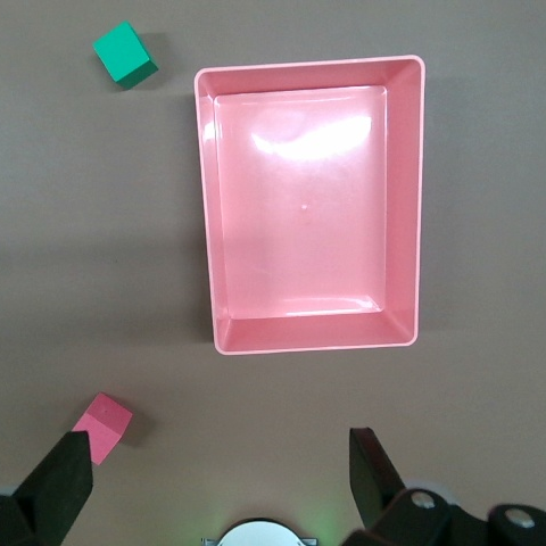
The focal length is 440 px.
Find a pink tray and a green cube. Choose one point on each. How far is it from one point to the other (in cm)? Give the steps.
Pink tray: at (311, 145), depth ~ 56.4 cm
Green cube: at (124, 56), depth ~ 50.0 cm
Offset across the image ~ 23.7 cm
Depth offset = 56.4 - 50.0 = 6.4 cm
Straight-line distance = sqrt(offset across the image**2 + depth offset**2) = sqrt(23.7**2 + 6.4**2) = 24.5 cm
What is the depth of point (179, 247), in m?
0.600
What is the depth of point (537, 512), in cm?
9.5
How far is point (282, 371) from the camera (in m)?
0.641
